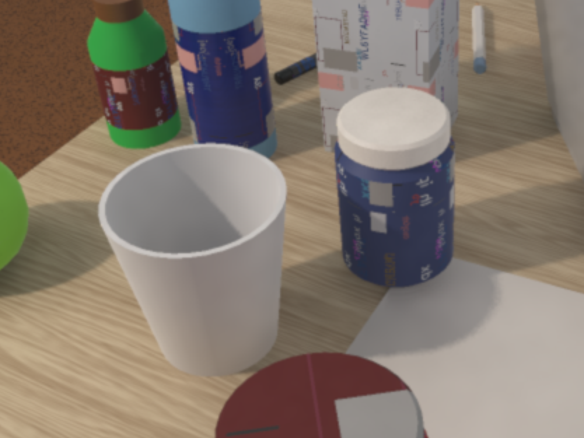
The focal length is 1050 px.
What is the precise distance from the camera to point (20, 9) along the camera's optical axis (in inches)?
98.33

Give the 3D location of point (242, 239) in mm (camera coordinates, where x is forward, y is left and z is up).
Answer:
(477, 22, -10)

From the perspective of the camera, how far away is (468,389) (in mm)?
513

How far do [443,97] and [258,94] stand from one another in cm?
11.6

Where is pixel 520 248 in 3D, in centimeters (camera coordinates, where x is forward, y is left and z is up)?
(59.5, -13.1, -1.7)

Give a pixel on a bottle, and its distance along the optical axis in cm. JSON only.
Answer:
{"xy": [220, 39], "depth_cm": 62.1}

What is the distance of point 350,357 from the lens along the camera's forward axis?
14.75 inches

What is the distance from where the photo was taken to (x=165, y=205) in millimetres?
549

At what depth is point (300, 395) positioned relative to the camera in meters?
0.363

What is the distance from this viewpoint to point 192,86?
2.130 feet

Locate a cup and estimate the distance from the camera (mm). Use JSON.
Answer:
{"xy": [212, 288], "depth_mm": 488}

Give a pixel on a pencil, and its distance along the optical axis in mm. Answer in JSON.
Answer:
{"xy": [478, 39], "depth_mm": 768}

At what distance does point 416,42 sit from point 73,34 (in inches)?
74.04

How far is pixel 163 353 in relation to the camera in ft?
1.812

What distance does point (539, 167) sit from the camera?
0.654 metres
